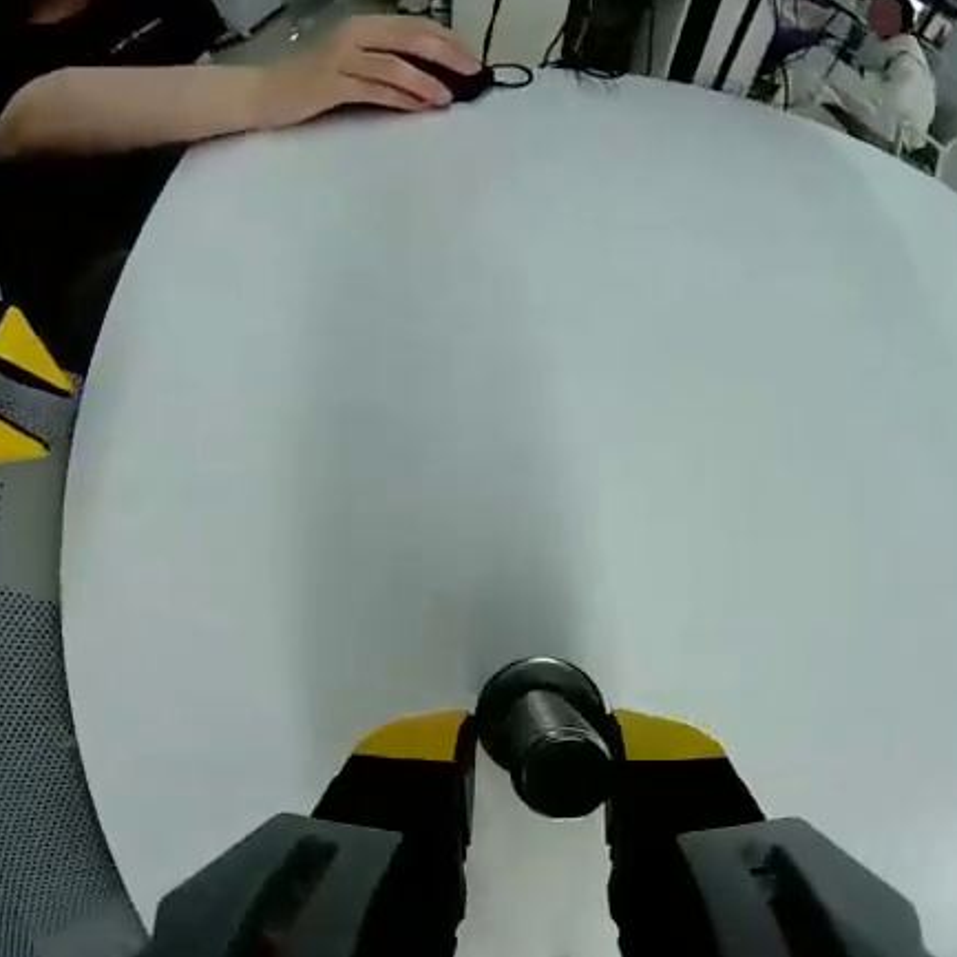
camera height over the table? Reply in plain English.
The camera is at 0.148 m.
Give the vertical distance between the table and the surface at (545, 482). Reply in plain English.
Its height is 0.000 m.
